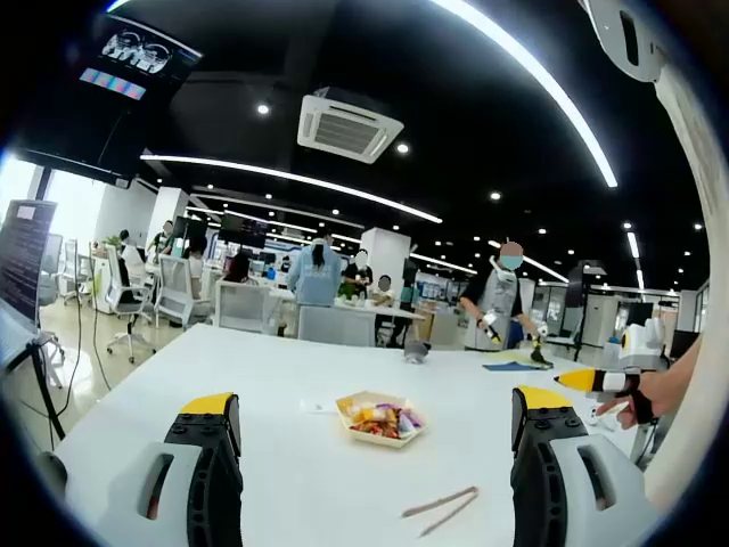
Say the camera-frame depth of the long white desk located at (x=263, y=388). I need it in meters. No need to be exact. about 0.54 m
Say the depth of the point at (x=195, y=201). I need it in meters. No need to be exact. about 5.22 m
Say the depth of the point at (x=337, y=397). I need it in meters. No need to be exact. about 0.59 m
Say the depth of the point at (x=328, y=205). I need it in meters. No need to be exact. about 5.43 m
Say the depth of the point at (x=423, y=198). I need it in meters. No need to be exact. about 4.01 m
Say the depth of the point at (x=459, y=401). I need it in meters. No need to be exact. about 0.65 m
